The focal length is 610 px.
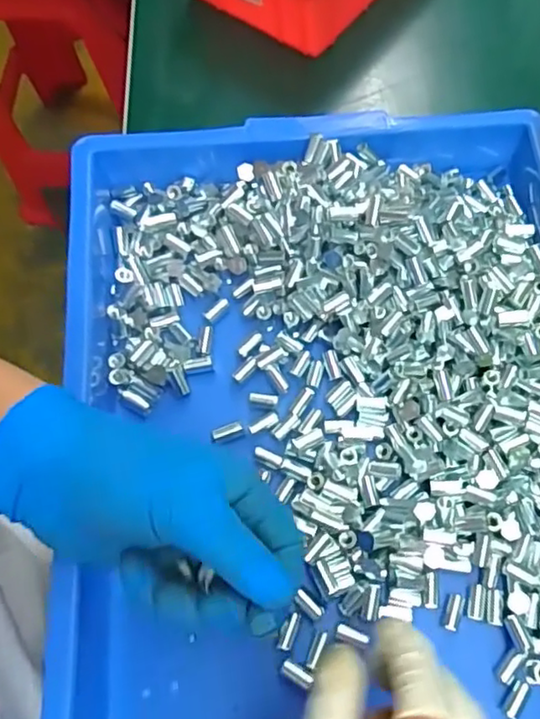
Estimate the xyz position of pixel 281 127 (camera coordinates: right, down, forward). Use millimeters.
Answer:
(11, -145, 381)

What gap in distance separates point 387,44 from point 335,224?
226 millimetres

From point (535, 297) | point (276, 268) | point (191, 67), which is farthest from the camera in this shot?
point (191, 67)

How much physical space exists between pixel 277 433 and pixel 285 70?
28.3 cm

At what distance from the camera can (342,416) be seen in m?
0.344

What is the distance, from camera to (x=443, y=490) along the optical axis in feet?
1.025

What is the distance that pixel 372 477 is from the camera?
1.059 ft

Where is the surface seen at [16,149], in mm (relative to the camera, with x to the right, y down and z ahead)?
(-454, -396, 1245)

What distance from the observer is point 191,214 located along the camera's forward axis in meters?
0.389

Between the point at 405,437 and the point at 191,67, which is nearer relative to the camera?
the point at 405,437

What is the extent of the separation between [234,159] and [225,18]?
164 mm

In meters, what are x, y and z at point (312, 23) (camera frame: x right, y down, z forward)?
(0.034, -0.241, 0.432)

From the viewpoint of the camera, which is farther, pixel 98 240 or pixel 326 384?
pixel 98 240

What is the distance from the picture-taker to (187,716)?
30.8 centimetres

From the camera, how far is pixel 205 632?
12.41 inches

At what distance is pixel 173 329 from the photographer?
37.6cm

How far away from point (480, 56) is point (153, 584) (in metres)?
0.462

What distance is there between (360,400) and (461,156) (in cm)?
18.7

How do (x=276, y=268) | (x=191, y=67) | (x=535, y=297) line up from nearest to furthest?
(x=535, y=297), (x=276, y=268), (x=191, y=67)

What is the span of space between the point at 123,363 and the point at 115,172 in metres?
0.125

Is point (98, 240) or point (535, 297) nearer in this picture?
point (535, 297)

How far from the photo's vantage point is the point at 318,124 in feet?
1.250

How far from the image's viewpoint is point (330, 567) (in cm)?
31.4
